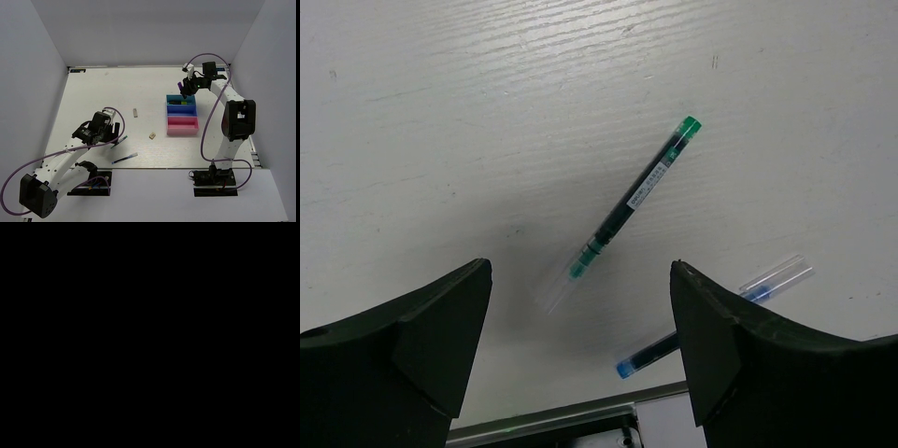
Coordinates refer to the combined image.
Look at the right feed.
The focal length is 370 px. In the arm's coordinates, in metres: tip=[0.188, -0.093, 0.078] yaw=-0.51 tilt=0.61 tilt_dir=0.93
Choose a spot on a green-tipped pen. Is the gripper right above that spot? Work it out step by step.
Green-tipped pen: at (623, 212)
Going straight down, the gripper lands at: (573, 224)
Error right in the picture ≈ 0.028 m
Error up in the picture ≈ 0.008 m
Picture right, in the arm's axes = (cos(yaw), sin(yaw)) = (cos(-0.51), sin(-0.51)) = (0.873, -0.488)
Picture up, in the arm's axes = (-sin(yaw), cos(yaw)) = (0.488, 0.873)
Move = error right × picture right + error up × picture up = 0.028 × (0.873, -0.488) + 0.008 × (0.488, 0.873) = (0.028, -0.007) m
Goal = tip + move = (0.188, -0.093) + (0.028, -0.007) = (0.216, -0.100) m
Length of the move = √(0.028² + (-0.007)²) = 0.029 m
Lined up (within 0.02 m)? 0.029 ≥ 0.02, so no
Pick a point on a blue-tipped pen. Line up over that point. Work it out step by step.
Blue-tipped pen: at (772, 283)
Going straight down, the gripper lands at: (573, 224)
Error right in the picture ≈ 0.128 m
Error up in the picture ≈ -0.043 m
Picture right, in the arm's axes = (cos(yaw), sin(yaw)) = (cos(-0.51), sin(-0.51)) = (0.873, -0.488)
Picture up, in the arm's axes = (-sin(yaw), cos(yaw)) = (0.488, 0.873)
Move = error right × picture right + error up × picture up = 0.128 × (0.873, -0.488) + (-0.043) × (0.488, 0.873) = (0.091, -0.100) m
Goal = tip + move = (0.188, -0.093) + (0.091, -0.100) = (0.279, -0.193) m
Length of the move = √(0.091² + (-0.100)²) = 0.135 m
Lined up before the move (within 0.02 m)? 0.135 ≥ 0.02, so no
